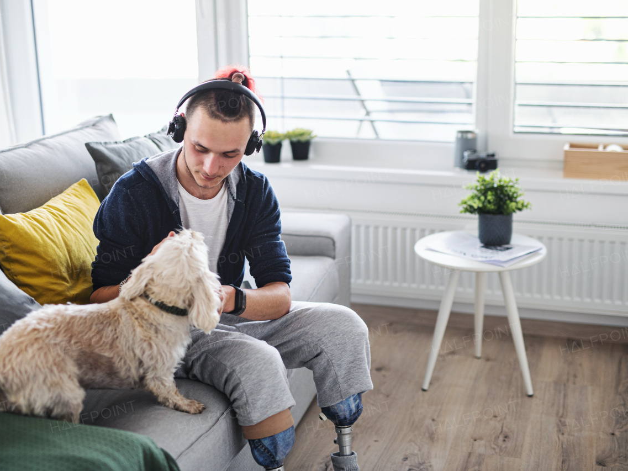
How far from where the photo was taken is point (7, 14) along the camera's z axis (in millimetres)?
2803

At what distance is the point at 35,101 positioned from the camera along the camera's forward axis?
289 centimetres

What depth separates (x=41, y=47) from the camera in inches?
114

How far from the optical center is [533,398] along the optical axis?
211cm

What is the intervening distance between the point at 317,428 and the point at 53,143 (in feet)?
3.97

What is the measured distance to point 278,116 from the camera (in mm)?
2997

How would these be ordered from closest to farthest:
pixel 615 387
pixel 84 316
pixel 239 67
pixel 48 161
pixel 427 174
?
pixel 84 316, pixel 239 67, pixel 48 161, pixel 615 387, pixel 427 174

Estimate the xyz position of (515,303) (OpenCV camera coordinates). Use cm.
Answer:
(71, 24, 213)

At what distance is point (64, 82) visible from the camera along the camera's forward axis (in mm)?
3053

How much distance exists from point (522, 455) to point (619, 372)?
2.43 ft

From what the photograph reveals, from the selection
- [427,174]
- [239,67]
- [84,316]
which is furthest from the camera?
[427,174]

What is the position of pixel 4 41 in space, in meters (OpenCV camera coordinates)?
(-1.43, -0.90, 2.75)

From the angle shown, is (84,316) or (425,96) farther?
(425,96)

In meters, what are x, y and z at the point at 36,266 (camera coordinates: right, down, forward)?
(-0.64, 0.07, 1.38)

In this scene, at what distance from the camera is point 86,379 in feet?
3.60

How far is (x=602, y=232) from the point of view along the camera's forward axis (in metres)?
2.44

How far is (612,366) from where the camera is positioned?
2324 millimetres

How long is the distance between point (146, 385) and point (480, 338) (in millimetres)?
1584

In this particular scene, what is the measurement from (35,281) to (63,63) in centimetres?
202

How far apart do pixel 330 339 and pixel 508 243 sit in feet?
3.31

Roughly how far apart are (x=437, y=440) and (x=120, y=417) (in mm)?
1064

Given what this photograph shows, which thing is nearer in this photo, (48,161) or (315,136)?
(48,161)

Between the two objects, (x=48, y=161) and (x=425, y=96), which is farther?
(x=425, y=96)
